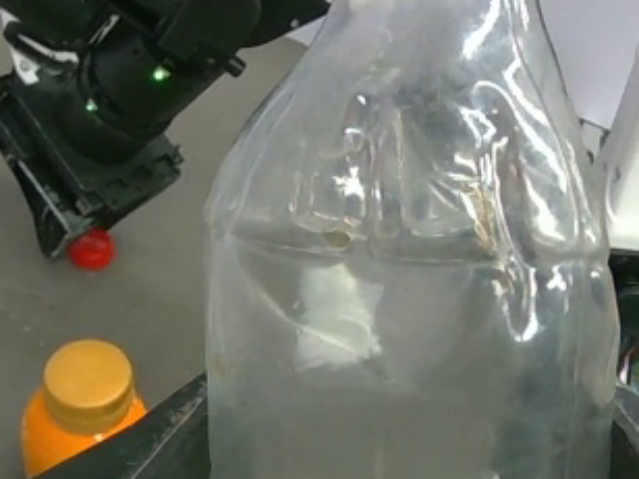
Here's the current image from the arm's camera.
- What depth does the camera see pixel (x=604, y=322) at?
Options: 4.9 centimetres | 9.8 centimetres | 2.4 centimetres
- 9.8 centimetres
- What depth does the camera see pixel (x=449, y=274) at?
Options: 8.8 centimetres | 2.8 centimetres | 1.6 centimetres | 5.0 centimetres
- 8.8 centimetres
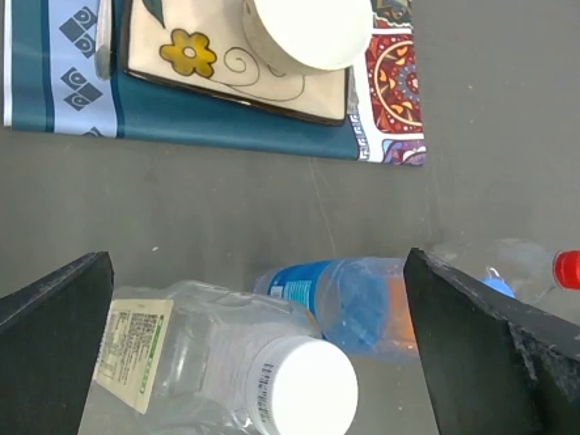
- What depth does the camera see pixel (x=322, y=106) at?
Options: 21.6 centimetres | 47.2 centimetres
- 47.2 centimetres
- What depth does the camera see pixel (x=186, y=172) at?
Options: 88.9 centimetres | 41.6 centimetres
- 41.6 centimetres
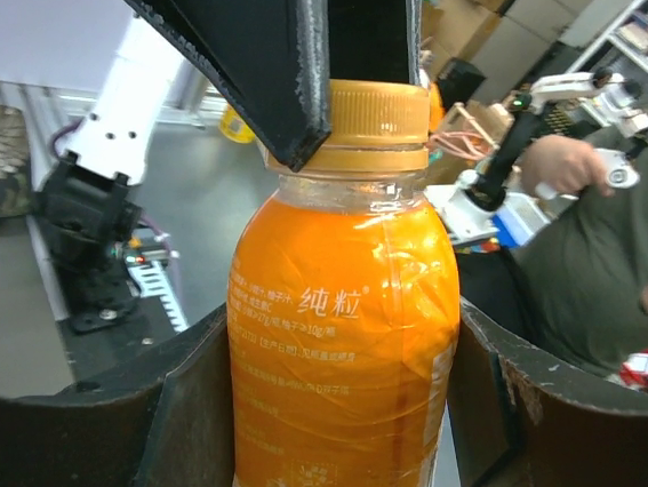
- What depth does the camera see pixel (x=559, y=322) at?
Options: 91.6 centimetres | 44.1 centimetres | 190.0 centimetres
- 91.6 centimetres
- What depth does the camera see pixel (x=111, y=37) at?
Options: 130.9 centimetres | 67.1 centimetres | 34.4 centimetres
- 67.1 centimetres
